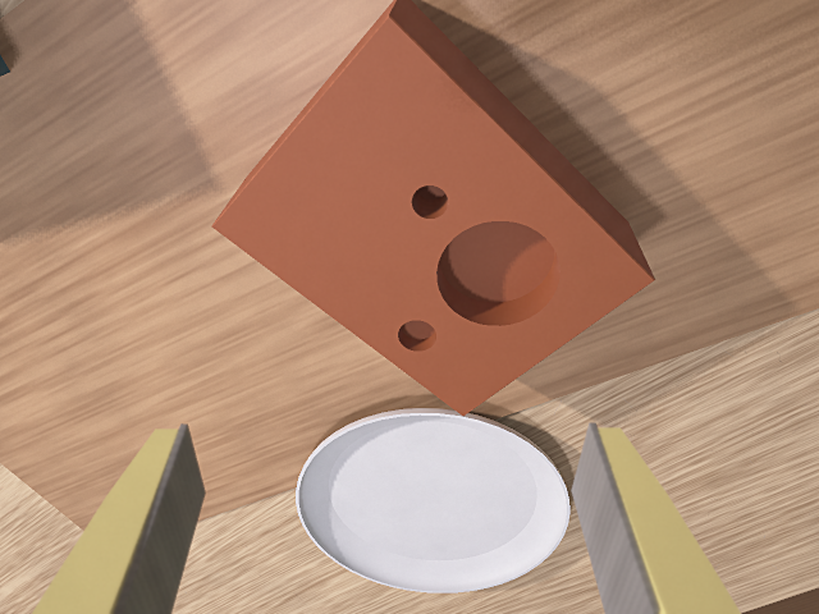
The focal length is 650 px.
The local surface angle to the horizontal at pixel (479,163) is 0°.
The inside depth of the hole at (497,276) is 19 millimeters.
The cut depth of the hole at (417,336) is 9 millimeters.
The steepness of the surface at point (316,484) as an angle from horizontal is 22°.
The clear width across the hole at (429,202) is 14 millimeters.
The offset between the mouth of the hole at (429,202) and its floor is 19 millimeters.
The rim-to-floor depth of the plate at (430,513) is 13 millimeters.
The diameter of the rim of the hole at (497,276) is 52 millimeters.
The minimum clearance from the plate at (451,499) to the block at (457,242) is 34 millimeters.
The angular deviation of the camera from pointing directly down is 34°.
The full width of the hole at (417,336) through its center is 17 millimeters.
